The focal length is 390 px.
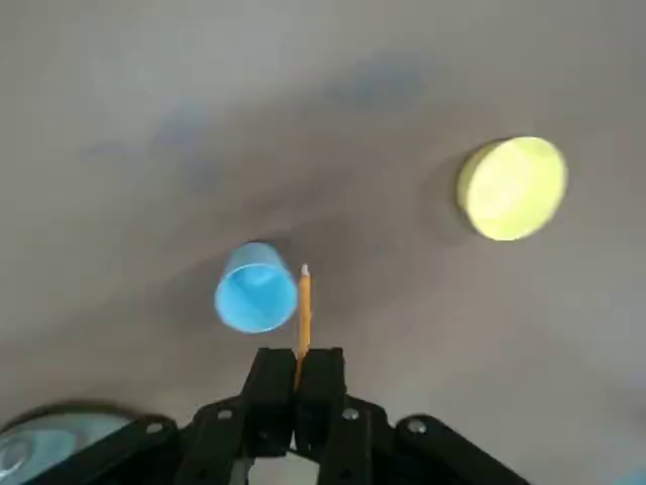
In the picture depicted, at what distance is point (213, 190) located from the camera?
16.25 inches

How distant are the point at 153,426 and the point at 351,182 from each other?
0.370 meters

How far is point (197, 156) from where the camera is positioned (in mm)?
396

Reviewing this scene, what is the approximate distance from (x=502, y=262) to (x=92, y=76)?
0.515 metres

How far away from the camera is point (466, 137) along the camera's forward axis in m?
0.449

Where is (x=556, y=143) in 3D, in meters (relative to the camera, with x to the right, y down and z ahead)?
(0.283, -0.126, 0.476)

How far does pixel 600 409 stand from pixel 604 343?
0.516ft

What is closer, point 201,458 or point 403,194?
point 201,458

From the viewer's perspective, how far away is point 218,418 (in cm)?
9.9

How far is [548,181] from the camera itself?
454 millimetres

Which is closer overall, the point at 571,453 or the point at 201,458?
the point at 201,458

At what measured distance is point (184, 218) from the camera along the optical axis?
418mm

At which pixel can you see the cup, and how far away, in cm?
(251,293), 44.7 cm

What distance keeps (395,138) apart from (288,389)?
0.365 meters

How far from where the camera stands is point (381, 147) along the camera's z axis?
0.432 m

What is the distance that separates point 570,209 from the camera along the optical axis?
0.518m

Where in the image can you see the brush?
(305, 314)

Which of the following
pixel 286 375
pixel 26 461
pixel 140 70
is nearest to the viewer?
pixel 286 375

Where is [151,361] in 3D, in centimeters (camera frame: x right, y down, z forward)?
(-21.3, 14.0, 47.5)
